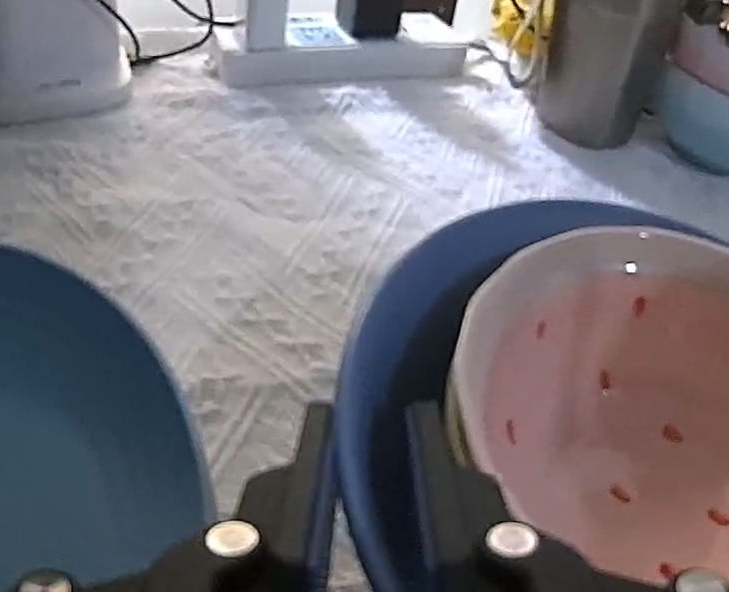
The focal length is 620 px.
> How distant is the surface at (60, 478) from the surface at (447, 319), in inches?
4.7 in
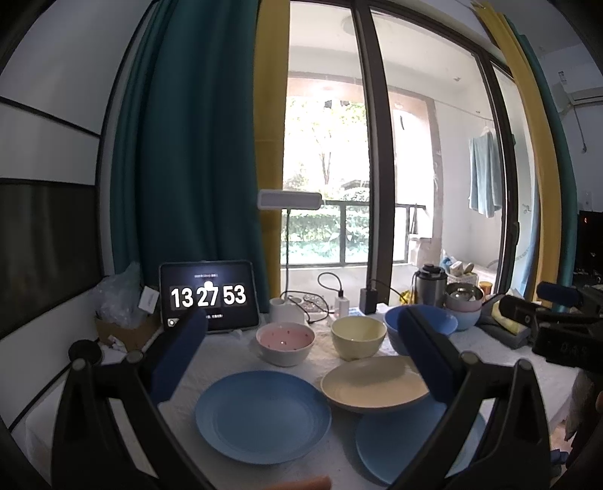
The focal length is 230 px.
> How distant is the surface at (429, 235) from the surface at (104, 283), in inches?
102.1 in
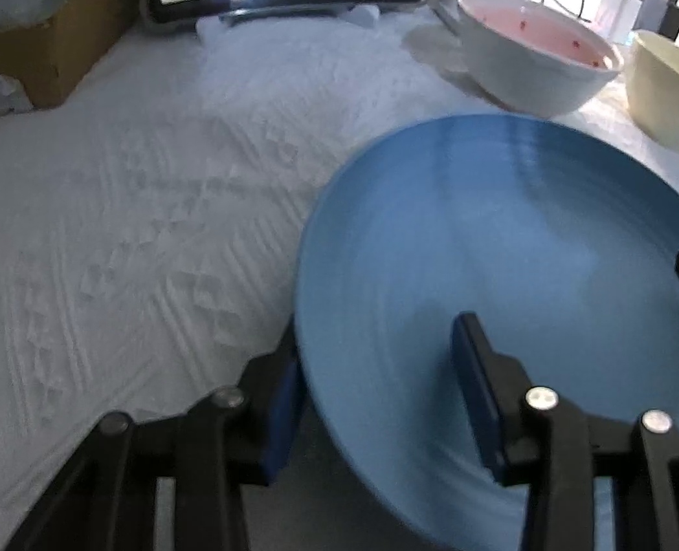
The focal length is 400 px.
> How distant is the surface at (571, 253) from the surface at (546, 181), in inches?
1.5 in
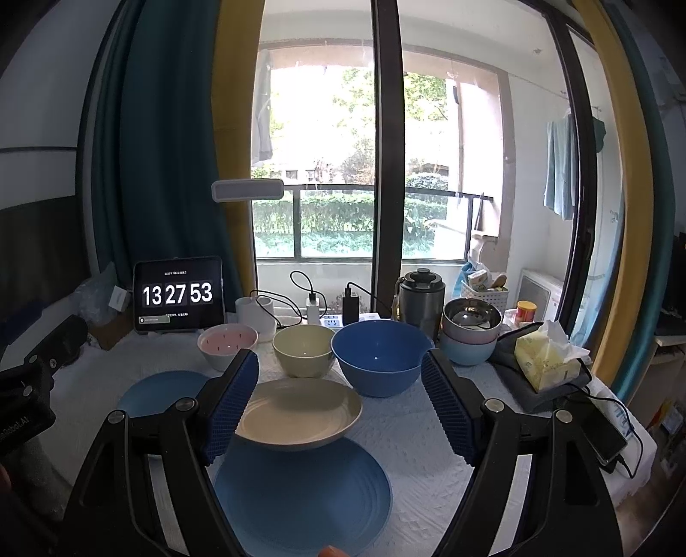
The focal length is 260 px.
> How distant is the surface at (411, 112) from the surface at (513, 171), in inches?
40.1 in
